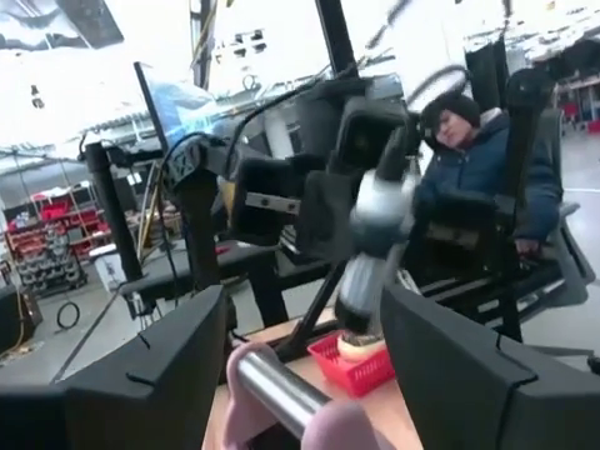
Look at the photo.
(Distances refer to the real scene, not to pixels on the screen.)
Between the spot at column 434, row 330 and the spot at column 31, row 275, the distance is 585.2 centimeters.
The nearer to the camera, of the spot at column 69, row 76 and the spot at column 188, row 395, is the spot at column 188, row 395.
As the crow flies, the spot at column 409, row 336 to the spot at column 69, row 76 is 474.1 centimeters.
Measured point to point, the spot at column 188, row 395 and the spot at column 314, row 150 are 30.7 centimeters apart.
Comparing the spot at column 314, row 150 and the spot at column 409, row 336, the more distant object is the spot at column 314, row 150.
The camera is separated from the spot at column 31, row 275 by 480.7 centimeters.
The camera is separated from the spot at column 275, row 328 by 91.1 centimeters.
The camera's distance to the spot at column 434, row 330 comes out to 8.1 centimeters.
